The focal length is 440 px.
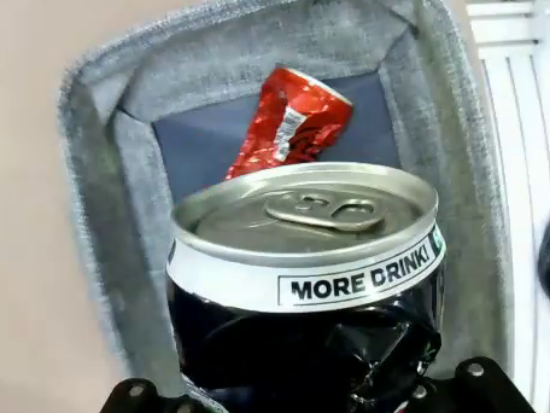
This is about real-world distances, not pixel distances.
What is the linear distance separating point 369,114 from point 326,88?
4.3 cm

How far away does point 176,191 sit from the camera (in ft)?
0.971

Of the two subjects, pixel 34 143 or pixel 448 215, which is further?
pixel 34 143

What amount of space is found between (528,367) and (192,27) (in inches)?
19.68

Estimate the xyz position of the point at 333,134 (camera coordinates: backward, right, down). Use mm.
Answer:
(-265, 36, -44)

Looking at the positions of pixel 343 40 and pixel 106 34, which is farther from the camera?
pixel 106 34

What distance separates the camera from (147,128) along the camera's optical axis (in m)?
0.289

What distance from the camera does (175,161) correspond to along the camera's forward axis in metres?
0.294

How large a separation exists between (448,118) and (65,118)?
222 mm

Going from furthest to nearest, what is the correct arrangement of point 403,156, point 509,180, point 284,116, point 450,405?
point 509,180 > point 403,156 > point 284,116 > point 450,405

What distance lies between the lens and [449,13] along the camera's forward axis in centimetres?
20.1

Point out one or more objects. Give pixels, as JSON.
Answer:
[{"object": "black can", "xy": [308, 295]}]

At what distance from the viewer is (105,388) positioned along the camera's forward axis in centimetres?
33.2

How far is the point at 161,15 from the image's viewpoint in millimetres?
290

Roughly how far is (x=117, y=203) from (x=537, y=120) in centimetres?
41.0

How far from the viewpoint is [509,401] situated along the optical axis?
0.096 m

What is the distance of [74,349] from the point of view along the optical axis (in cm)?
33.0

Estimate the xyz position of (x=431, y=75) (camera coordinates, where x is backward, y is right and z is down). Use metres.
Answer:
(-0.246, 0.095, -0.079)
